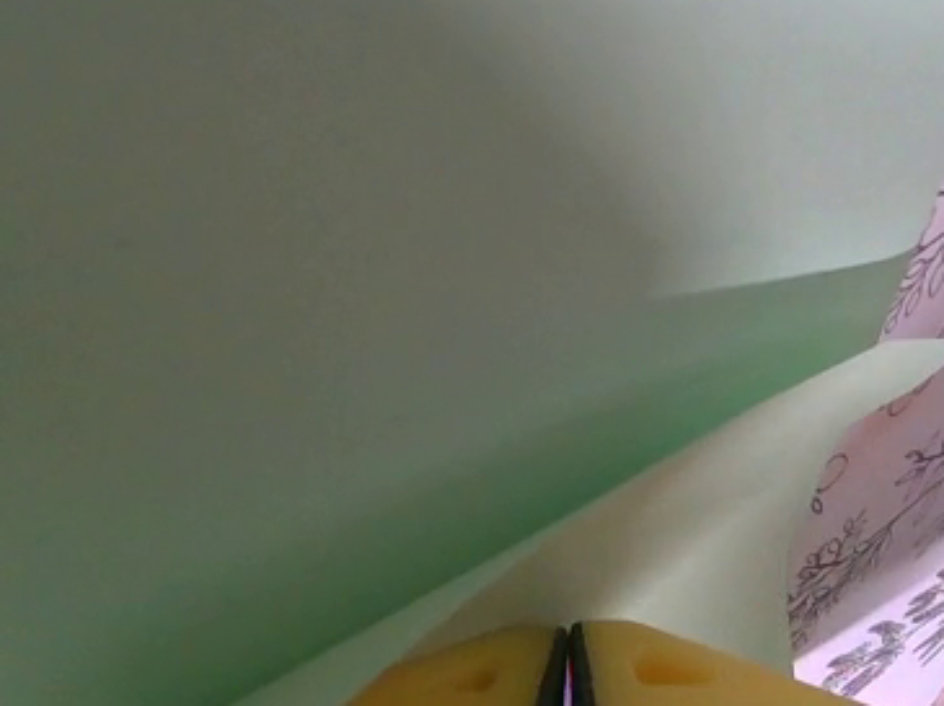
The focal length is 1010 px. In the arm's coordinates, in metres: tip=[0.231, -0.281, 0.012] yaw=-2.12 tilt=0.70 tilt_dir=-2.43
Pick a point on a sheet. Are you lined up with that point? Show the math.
Sheet: at (223, 135)
Spot straight below the gripper: (552, 653)
Gap right in the image ≈ -0.018 m
Gap up in the image ≈ 0.060 m
Image right, in the arm's axes = (cos(yaw), sin(yaw)) = (cos(-2.12), sin(-2.12)) = (-0.522, -0.853)
Image up, in the arm's axes = (-sin(yaw), cos(yaw)) = (0.853, -0.522)
Move = gap right × image right + gap up × image up = -0.018 × (-0.522, -0.853) + 0.060 × (0.853, -0.522) = (0.061, -0.016) m
New position = tip + move = (0.231, -0.281) + (0.061, -0.016) = (0.292, -0.297) m
Length of the move = √(0.061² + (-0.016)²) = 0.063 m
Lined up (within 0.02 m)? 0.063 ≥ 0.02, so no
